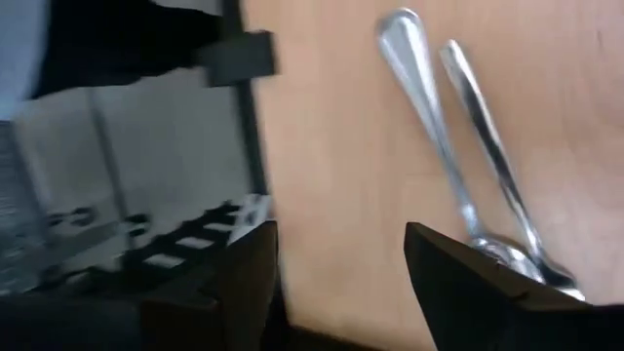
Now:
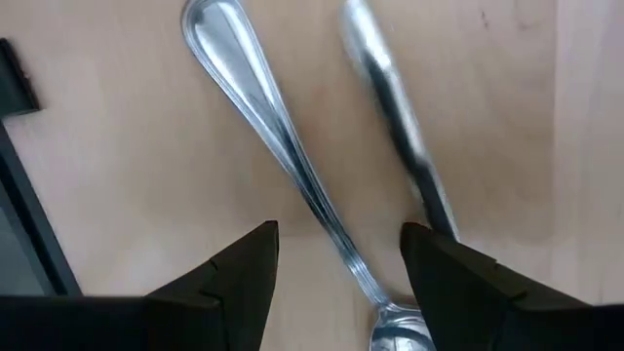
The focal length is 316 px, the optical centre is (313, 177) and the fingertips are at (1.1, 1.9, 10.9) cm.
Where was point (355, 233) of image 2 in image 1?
[466, 180]
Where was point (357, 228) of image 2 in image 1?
[469, 177]
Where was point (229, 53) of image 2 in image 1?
[403, 51]
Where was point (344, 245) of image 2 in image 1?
[457, 187]
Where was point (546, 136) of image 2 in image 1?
out of view
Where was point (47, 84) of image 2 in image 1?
[286, 59]
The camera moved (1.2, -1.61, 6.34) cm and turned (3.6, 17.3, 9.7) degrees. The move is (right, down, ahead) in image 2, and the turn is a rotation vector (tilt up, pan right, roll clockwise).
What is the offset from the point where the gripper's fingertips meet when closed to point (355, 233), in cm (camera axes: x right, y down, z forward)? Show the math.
Match in image 1: (466, 180)
Lens distortion: small
Without the rotation = (466, 180) rotated by (-3.6, -17.3, -9.7) degrees = (361, 183)
Disparity in y = 183 - 233 = -50 px
Pixels from centre = 183 - 177 = 6 px
Depth = (focal length * move down - pixels from centre * move ahead) / disparity = (316 * (-1.61) - 6 * 6.34) / (-50) = (-508.76 - 38.04) / (-50) = -546.8 / (-50) = 10.9 cm
Right of the camera = (x - centre x) * depth / focal length = (355 - 313) * 10.9 / 316 = 1.4 cm
Down from the camera = (y - centre y) * depth / focal length = (233 - 177) * 10.9 / 316 = 1.9 cm
From the fingertips = (right, down, depth) - fingertips = (1.4, 1.9, 10.9) - (1.1, 1.9, 10.9) = (0.3, 0.0, 0.0) cm
Between the fingers? yes
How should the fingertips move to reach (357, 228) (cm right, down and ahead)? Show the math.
Match in image 1: (469, 177)
Lens distortion: small
Without the rotation = (469, 177) rotated by (-3.6, -17.3, -9.7) degrees = (363, 180)
Disparity in y = 180 - 228 = -48 px
Pixels from centre = 180 - 177 = 3 px
Depth = (focal length * move down - pixels from centre * move ahead) / disparity = (316 * (-1.61) - 3 * 6.34) / (-48) = (-508.76 - 19.02) / (-48) = -527.78 / (-48) = 11.0 cm
Right of the camera = (x - centre x) * depth / focal length = (357 - 313) * 11.0 / 316 = 1.5 cm
Down from the camera = (y - centre y) * depth / focal length = (228 - 177) * 11.0 / 316 = 1.8 cm
From the fingertips = (right, down, depth) - fingertips = (1.5, 1.8, 11.0) - (1.1, 1.9, 10.9) = (0.4, -0.1, 0.1) cm
Between the fingers? yes
